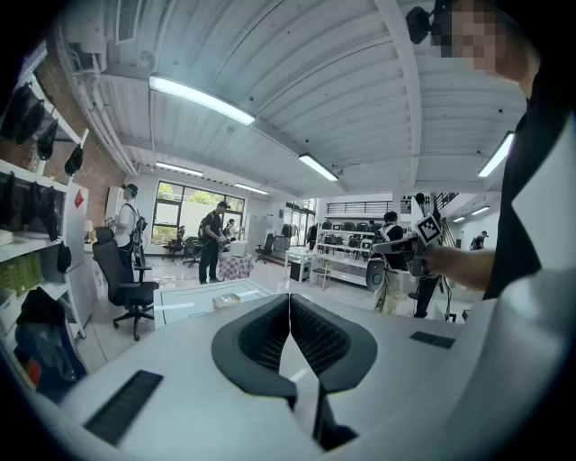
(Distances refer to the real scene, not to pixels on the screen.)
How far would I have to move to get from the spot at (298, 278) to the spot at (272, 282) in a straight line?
0.71 m
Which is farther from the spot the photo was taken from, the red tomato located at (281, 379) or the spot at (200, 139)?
I don't see any red tomato in this image.
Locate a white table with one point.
(184, 302)
